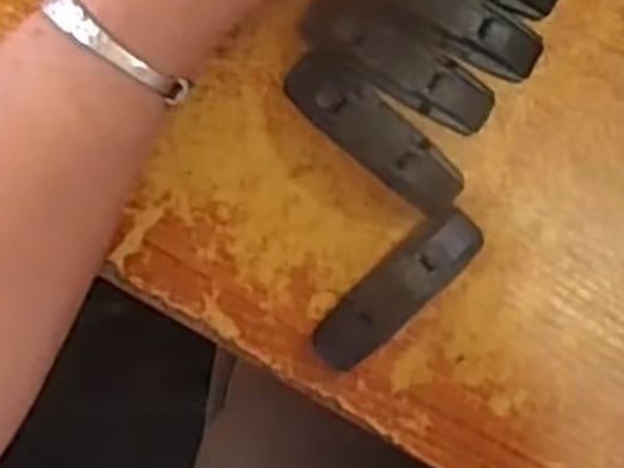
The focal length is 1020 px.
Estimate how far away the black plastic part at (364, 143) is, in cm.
36.8
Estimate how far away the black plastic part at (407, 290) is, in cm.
37.3
